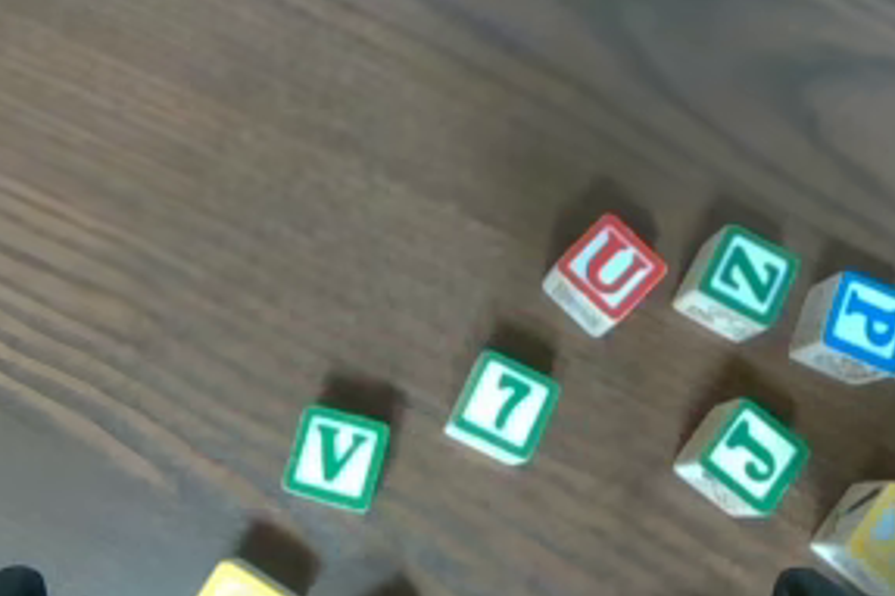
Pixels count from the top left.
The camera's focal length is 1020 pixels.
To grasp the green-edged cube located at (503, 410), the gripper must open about 3 centimeters.
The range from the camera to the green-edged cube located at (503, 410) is 35 centimeters.
